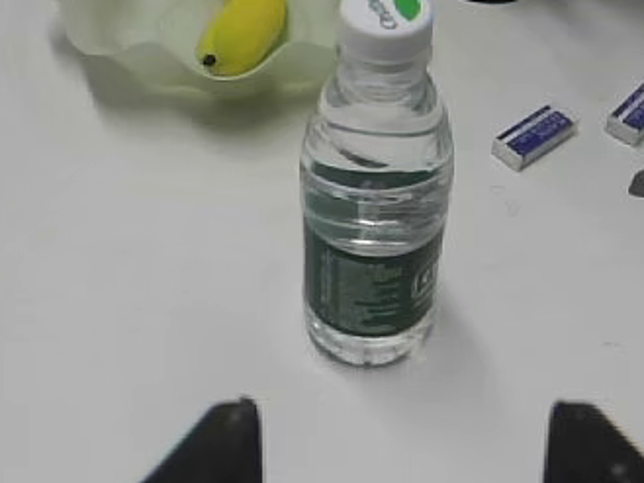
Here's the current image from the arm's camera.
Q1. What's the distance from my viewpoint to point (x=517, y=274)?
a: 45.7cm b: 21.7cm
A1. a

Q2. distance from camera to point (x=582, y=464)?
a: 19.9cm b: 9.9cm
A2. b

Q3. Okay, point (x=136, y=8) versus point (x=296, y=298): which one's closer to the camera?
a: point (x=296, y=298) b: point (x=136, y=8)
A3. a

